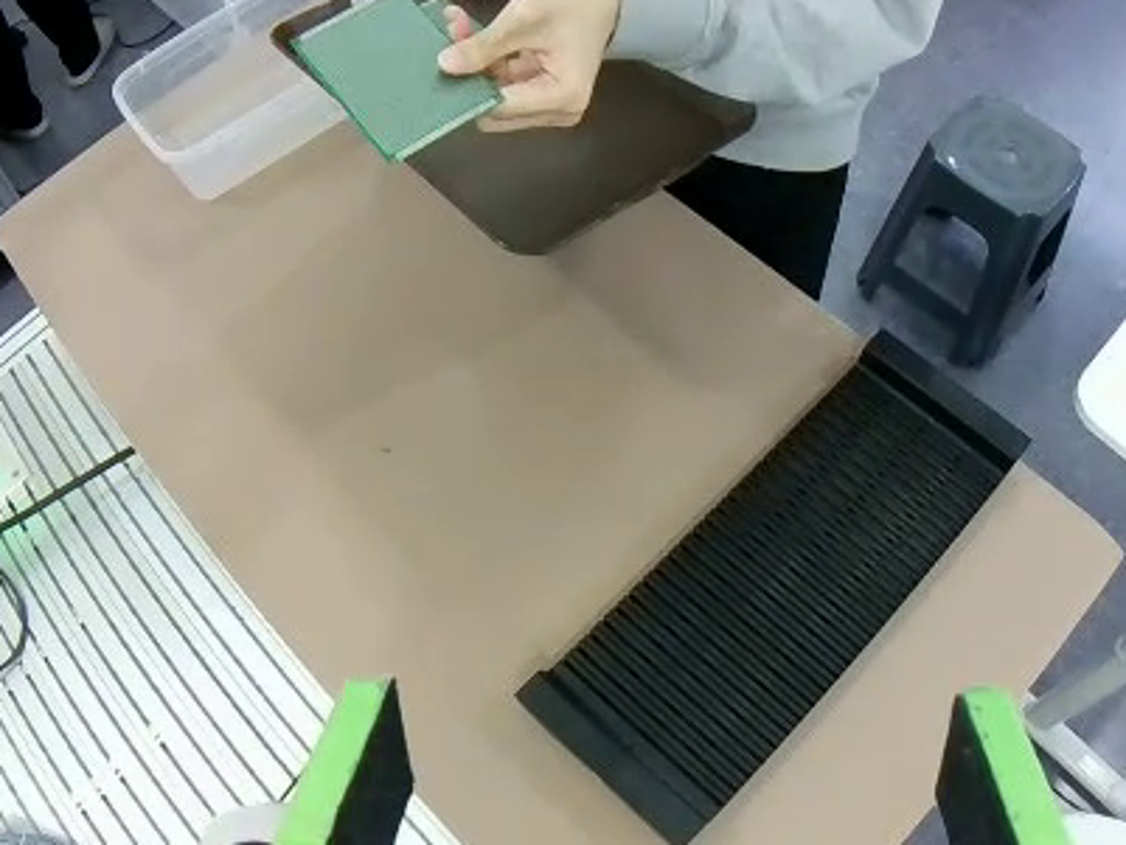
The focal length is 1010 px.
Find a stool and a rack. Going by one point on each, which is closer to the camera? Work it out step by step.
Stool: pixel (975, 206), depth ≈ 174.3 cm
Rack: pixel (773, 585), depth ≈ 83.8 cm
Compare the depths: 83.8 < 174.3
Answer: rack
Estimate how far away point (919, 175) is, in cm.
181.3
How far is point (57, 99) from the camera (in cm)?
228.8
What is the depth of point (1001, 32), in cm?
252.0
